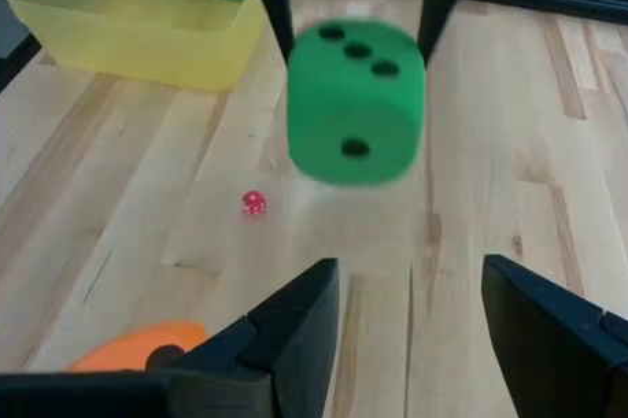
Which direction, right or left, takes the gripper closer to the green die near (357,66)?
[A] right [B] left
B
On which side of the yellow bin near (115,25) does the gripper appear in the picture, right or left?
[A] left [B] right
B
